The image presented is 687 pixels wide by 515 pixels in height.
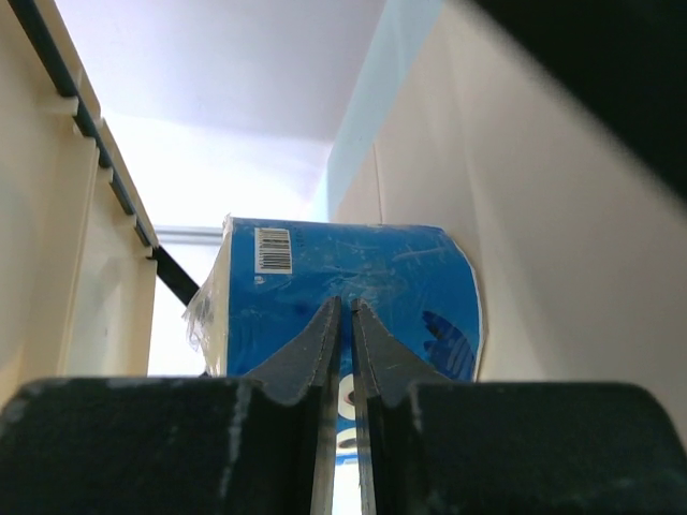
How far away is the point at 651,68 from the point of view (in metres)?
0.104

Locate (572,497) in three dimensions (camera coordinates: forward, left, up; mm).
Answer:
(29, -15, -16)

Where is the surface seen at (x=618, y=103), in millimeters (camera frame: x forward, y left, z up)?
(113, -74, 43)

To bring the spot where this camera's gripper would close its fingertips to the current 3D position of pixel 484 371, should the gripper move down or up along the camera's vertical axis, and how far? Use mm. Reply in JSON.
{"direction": "down", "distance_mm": 28}

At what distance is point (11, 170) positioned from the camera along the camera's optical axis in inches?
8.10

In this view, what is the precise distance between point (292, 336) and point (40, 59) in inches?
8.02

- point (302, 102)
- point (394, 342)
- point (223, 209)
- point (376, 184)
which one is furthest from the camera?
point (223, 209)

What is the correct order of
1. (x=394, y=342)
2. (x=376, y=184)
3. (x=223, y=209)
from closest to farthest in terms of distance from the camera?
(x=394, y=342), (x=376, y=184), (x=223, y=209)

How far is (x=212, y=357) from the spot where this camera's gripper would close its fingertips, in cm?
5.1

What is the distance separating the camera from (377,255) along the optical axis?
17.0 cm

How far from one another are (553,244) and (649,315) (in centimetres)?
4.0

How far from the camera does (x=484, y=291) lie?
172 mm

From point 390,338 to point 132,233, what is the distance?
0.386m

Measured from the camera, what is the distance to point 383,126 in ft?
1.010

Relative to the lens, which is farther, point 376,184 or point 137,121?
point 137,121

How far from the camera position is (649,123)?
10.4cm

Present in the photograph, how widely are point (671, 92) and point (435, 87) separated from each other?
14.1 centimetres

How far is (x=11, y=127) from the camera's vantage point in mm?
203

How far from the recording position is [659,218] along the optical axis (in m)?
0.100

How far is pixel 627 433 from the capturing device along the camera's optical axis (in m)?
0.031

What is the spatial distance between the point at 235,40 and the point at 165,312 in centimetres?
57.1

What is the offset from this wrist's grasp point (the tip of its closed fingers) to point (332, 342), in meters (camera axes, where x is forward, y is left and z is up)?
(-0.044, 0.003, -0.004)

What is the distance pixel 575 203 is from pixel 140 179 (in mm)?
767

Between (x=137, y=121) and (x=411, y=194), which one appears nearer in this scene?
(x=411, y=194)

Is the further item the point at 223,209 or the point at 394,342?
the point at 223,209

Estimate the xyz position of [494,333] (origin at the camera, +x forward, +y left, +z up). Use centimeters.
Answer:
(16.3, -5.7, -2.8)

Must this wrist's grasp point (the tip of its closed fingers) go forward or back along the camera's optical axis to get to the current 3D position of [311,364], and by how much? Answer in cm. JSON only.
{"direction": "back", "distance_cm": 6.1}
